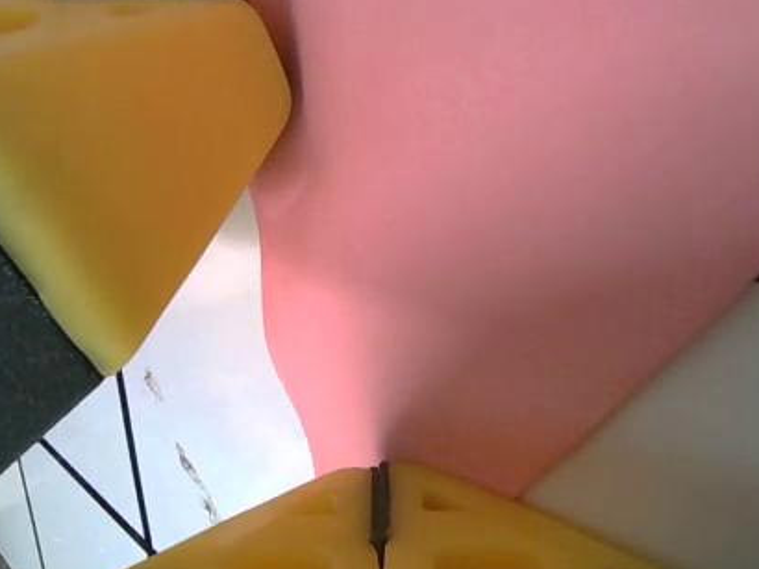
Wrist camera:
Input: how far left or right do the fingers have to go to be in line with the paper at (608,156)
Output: 1.8 cm right
